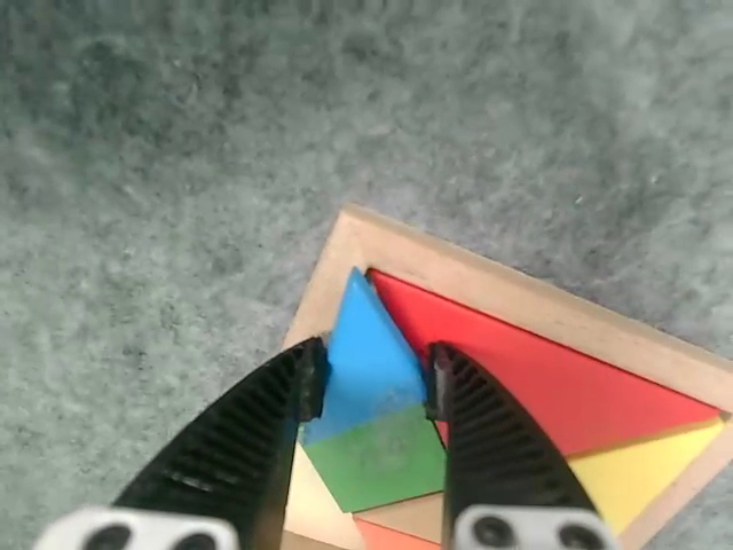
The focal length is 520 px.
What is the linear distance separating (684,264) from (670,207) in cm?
1.6

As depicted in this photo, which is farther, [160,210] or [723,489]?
[723,489]

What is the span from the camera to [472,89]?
0.11 metres

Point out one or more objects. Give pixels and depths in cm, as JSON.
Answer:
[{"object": "blue triangle", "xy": [364, 327], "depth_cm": 11.9}, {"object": "wooden tray", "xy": [493, 288], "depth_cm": 12.3}]

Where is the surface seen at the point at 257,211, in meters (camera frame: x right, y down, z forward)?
(-0.024, -0.013, 0.122)

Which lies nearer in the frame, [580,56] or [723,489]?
[580,56]

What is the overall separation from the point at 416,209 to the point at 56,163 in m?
0.08

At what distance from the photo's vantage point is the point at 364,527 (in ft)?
0.51

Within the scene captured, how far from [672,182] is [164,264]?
4.75 inches

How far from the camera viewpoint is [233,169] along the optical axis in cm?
11.8

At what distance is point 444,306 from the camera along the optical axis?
0.407 ft

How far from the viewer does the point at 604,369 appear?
131mm

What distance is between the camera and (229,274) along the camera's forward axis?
0.13m

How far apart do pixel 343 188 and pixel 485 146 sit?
0.03 m

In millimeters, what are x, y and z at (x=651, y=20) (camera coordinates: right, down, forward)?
(58, -49, 103)

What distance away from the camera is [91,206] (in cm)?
12.2

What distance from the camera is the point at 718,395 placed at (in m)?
0.14

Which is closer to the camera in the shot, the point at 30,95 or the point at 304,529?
the point at 30,95
